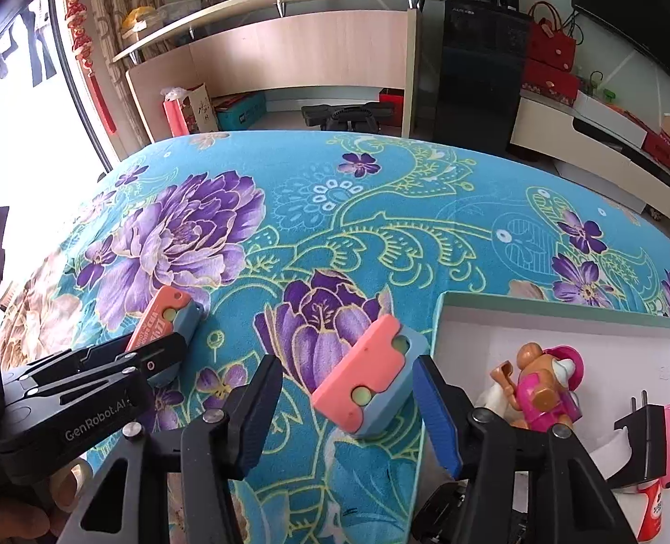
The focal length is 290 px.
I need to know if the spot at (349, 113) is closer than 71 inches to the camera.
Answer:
Yes
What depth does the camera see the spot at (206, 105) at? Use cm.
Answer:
114 centimeters
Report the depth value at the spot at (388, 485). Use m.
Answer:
0.12 meters
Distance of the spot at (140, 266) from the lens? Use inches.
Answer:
9 inches
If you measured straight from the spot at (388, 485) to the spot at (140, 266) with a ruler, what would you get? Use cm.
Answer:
27 centimeters
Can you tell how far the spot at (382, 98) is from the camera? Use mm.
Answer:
1172 millimeters
